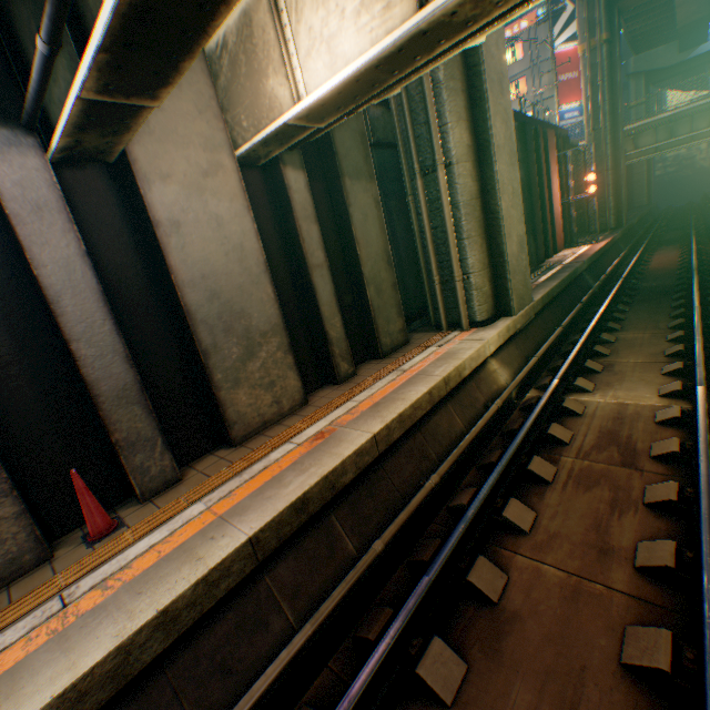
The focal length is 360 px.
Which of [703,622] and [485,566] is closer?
[703,622]

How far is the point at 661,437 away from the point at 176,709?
21.7 feet

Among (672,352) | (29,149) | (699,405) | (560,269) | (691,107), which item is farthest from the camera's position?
(691,107)

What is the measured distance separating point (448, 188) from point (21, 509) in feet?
29.1

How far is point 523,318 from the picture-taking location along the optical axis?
9195 millimetres

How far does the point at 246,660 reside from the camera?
323cm

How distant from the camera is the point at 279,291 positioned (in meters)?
6.41

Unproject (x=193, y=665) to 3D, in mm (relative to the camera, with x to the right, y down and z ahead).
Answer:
(-1376, 2644, 3027)

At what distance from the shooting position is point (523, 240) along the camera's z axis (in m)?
9.30

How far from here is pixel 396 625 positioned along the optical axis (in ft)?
10.4

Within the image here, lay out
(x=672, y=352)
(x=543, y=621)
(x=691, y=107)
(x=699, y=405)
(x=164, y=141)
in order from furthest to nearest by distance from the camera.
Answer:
1. (x=691, y=107)
2. (x=672, y=352)
3. (x=699, y=405)
4. (x=164, y=141)
5. (x=543, y=621)

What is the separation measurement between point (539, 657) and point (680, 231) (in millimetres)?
31888

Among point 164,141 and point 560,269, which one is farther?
point 560,269

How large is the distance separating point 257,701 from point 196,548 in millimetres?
1355

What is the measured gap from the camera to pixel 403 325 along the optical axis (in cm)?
859

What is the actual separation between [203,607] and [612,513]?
452 centimetres

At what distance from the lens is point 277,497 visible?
396 centimetres

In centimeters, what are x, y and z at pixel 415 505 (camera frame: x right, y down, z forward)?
(81, 201, 476)

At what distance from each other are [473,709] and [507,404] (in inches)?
215

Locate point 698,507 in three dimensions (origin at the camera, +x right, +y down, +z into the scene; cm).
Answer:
(369, 164, 381)

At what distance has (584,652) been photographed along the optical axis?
2959mm

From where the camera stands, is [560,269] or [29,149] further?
[560,269]

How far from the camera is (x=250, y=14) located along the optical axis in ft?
14.8
